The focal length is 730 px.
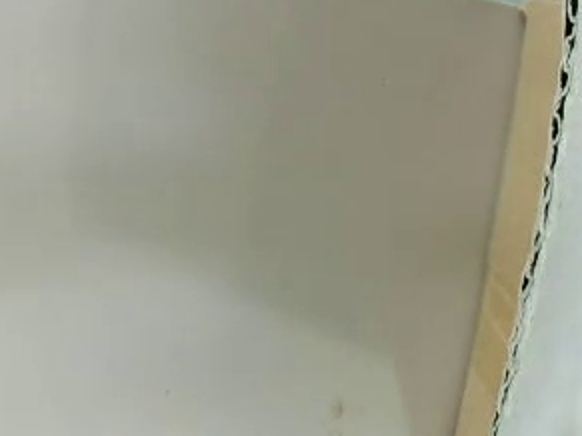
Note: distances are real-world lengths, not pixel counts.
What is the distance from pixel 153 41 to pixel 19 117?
5.2cm

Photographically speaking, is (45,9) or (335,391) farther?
(335,391)

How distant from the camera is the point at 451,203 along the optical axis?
0.280 meters

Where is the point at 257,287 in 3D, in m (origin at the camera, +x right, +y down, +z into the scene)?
(-0.013, 0.026, 0.271)

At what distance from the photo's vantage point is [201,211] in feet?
0.845

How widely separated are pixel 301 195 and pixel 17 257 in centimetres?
10.5

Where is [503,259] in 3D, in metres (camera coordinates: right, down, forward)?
(0.087, 0.015, 0.288)

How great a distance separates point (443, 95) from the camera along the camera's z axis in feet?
0.876

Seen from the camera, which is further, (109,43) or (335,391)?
(335,391)

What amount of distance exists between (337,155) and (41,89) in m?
0.107

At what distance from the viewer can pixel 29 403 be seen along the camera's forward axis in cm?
26.1

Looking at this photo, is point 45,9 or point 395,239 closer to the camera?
point 45,9

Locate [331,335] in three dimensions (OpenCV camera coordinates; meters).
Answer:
(0.016, 0.046, 0.284)

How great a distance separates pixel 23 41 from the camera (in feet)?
0.742

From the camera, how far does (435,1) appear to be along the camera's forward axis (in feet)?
0.838

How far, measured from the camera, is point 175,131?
247mm

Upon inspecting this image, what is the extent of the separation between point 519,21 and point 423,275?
0.108m

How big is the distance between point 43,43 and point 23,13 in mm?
12

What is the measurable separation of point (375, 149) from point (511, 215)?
6.5cm

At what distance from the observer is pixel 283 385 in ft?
0.937

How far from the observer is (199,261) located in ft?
0.861
